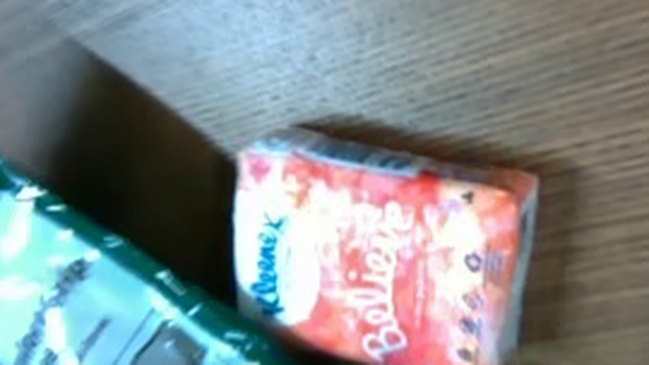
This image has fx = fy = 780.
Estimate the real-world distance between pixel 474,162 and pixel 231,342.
7.9 centimetres
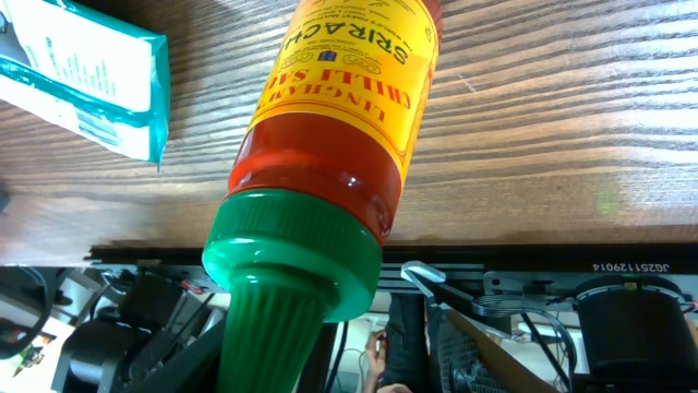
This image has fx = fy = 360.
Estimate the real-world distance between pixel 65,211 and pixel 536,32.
52.8 centimetres
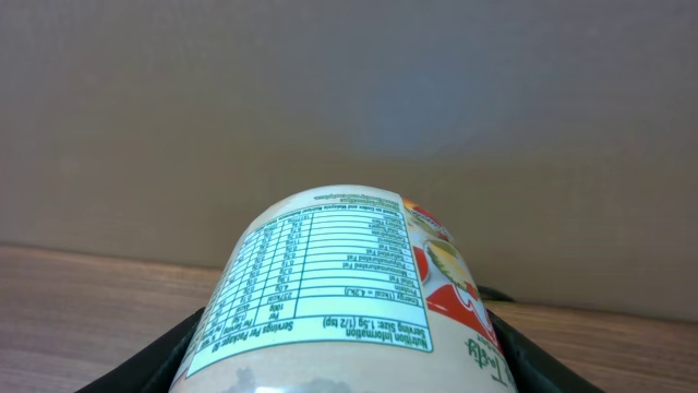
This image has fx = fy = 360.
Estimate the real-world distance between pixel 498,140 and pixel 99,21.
24.3 centimetres
